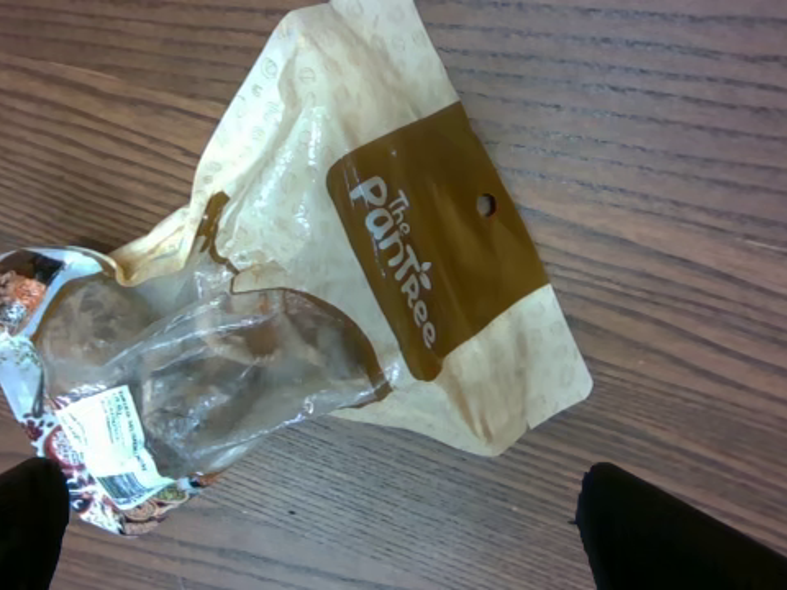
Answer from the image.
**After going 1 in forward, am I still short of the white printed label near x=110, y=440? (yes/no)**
Yes.

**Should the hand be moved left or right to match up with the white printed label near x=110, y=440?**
Pretty sure it's left.

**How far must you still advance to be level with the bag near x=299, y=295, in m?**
Estimated 0.082 m.

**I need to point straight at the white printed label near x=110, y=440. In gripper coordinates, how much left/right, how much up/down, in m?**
You'd move 0.080 m left and 0.059 m down.

